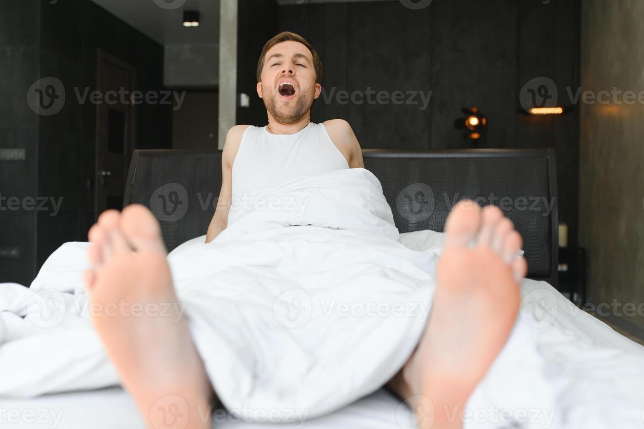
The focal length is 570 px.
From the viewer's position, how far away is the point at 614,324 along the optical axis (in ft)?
12.4

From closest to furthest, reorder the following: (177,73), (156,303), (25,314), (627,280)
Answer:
1. (156,303)
2. (25,314)
3. (627,280)
4. (177,73)

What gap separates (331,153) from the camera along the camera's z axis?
5.60 feet

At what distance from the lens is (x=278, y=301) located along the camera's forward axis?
895mm

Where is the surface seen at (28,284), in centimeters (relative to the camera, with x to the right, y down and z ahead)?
(-227, 54, 439)

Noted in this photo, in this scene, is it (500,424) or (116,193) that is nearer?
(500,424)

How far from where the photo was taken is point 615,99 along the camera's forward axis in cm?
381

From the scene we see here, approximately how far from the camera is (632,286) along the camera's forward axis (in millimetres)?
3429

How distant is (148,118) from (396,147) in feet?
9.57

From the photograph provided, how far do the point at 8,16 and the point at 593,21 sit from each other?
4572 millimetres

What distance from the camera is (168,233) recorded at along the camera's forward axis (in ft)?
7.24

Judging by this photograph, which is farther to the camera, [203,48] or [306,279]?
[203,48]

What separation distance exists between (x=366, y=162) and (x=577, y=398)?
4.93ft

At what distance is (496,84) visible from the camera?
196 inches

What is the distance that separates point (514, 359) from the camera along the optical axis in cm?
71

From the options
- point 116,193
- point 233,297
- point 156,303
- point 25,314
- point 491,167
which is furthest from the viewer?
point 116,193

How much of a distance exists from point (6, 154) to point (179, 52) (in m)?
2.75

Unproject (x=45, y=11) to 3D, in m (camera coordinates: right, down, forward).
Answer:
(-2.16, -1.58, 4.45)

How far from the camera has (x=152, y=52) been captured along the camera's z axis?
643cm

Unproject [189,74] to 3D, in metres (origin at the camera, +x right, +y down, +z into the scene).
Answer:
(-1.53, -1.62, 6.58)

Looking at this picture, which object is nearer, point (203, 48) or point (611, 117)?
point (611, 117)

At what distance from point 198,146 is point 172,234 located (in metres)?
4.94

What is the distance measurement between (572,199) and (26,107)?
4.51 metres
